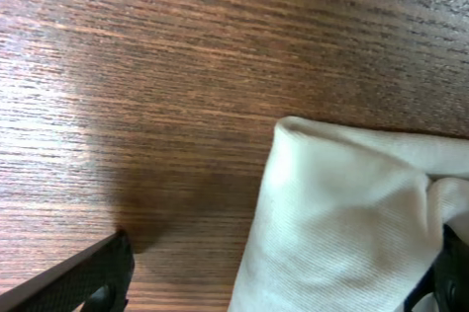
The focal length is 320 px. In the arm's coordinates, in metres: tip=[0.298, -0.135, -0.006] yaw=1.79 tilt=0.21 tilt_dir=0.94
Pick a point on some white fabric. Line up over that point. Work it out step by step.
White fabric: pixel (364, 189)
Where the gripper would land: (279, 248)
Error right in the picture ~ 0.021 m
Error up in the picture ~ 0.023 m
Picture right, in the arm's axes = (cos(yaw), sin(yaw)) = (cos(1.79), sin(1.79)) = (-0.217, 0.976)
Picture up, in the arm's axes = (-sin(yaw), cos(yaw)) = (-0.976, -0.217)
Move = error right * picture right + error up * picture up = 0.021 * (-0.217, 0.976) + 0.023 * (-0.976, -0.217) = (-0.027, 0.016) m
Goal = tip + move = (0.298, -0.135) + (-0.027, 0.016) = (0.271, -0.119) m
Length of the move = sqrt((-0.027)**2 + 0.016**2) = 0.031 m
Lined up already (within 0.02 m)? 0.031 >= 0.02, so no
